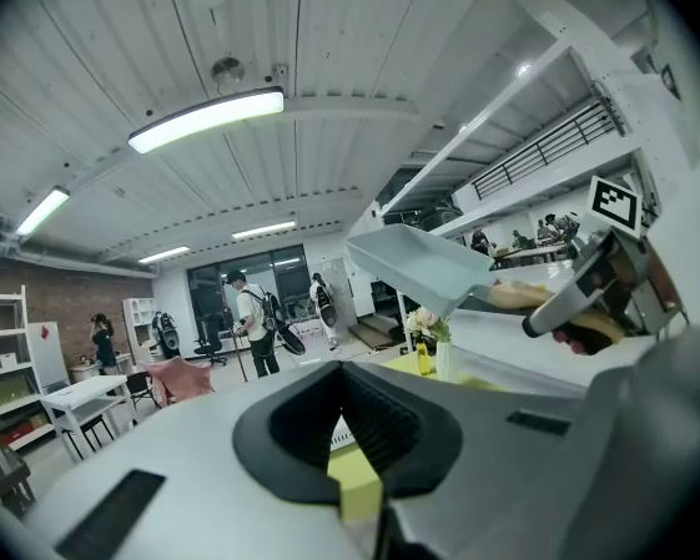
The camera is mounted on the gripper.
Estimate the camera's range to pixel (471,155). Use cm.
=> 104.7 cm
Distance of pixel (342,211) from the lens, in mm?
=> 4497 mm
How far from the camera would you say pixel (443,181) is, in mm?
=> 1441 mm
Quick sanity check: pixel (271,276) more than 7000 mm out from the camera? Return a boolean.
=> false
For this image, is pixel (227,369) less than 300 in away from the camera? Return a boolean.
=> true
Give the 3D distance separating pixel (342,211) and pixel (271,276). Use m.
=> 2.648 m
